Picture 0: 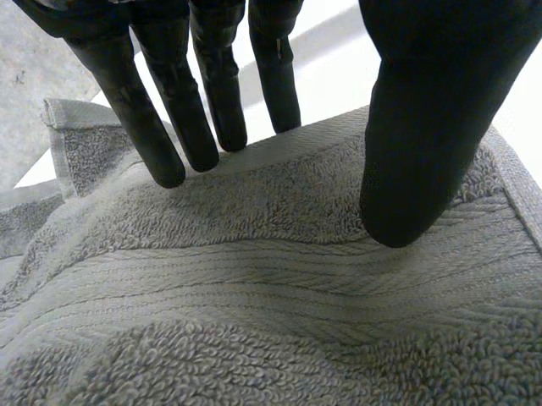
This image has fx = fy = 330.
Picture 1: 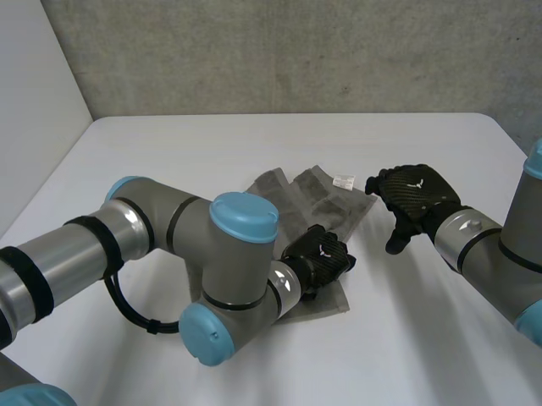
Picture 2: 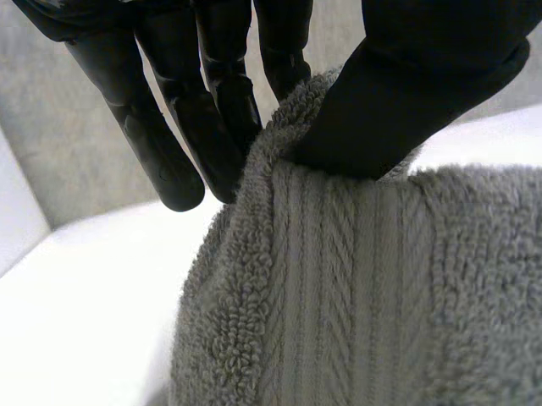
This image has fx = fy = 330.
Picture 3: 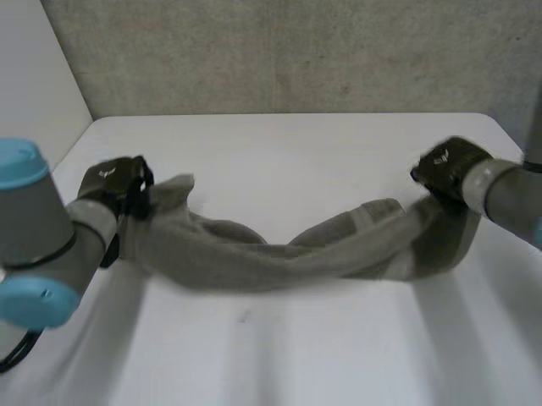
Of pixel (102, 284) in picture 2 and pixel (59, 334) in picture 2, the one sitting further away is pixel (102, 284) in picture 2.
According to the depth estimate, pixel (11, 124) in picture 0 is fifty-seven centimetres from the camera.
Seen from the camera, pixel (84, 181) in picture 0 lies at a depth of nineteen centimetres.
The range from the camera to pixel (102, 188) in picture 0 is eighteen centimetres.
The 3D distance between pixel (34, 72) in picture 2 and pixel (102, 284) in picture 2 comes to forty centimetres.
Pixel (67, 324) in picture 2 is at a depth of thirty-two centimetres.
